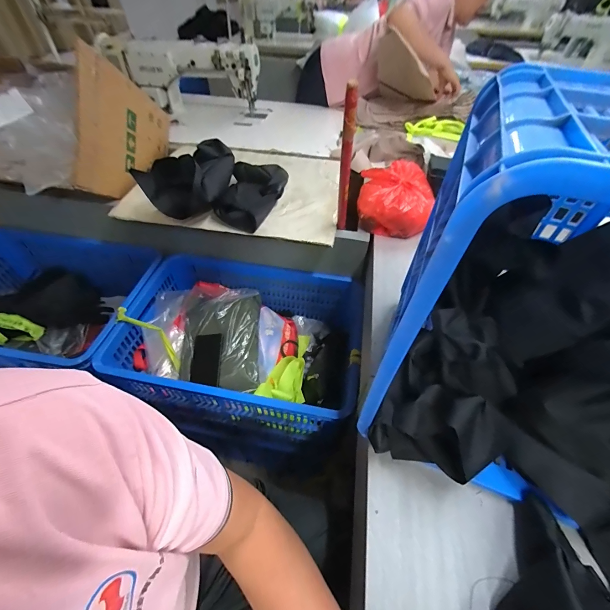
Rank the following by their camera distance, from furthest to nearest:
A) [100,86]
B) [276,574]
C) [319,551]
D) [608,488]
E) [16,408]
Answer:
[100,86] → [319,551] → [608,488] → [276,574] → [16,408]

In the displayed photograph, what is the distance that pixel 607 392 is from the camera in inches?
13.39

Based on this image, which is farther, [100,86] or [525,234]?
[100,86]

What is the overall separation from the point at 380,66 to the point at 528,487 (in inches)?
54.17

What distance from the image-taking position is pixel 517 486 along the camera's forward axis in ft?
1.333

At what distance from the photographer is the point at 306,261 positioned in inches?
34.09

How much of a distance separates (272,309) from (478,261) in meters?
0.698

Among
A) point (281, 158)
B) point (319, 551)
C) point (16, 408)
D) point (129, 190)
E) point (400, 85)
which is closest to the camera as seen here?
point (16, 408)

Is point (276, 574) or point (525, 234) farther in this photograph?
point (525, 234)

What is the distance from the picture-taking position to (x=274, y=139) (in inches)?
52.84

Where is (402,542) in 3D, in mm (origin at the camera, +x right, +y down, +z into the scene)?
(123, 300, 380)

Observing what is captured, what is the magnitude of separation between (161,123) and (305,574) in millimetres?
1175

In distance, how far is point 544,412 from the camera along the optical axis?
38.0cm

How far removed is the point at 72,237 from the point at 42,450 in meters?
1.069

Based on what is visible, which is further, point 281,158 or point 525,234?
point 281,158

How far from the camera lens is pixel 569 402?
14.31 inches

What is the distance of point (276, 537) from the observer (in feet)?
1.096

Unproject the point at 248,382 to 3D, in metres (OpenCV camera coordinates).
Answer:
(-0.149, 0.205, 0.795)

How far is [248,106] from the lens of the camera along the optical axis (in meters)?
1.294

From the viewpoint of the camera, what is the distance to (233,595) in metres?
0.443

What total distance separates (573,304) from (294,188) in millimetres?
749

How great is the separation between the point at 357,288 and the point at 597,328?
0.551 metres

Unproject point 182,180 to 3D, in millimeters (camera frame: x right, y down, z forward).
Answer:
(-297, -300, 728)
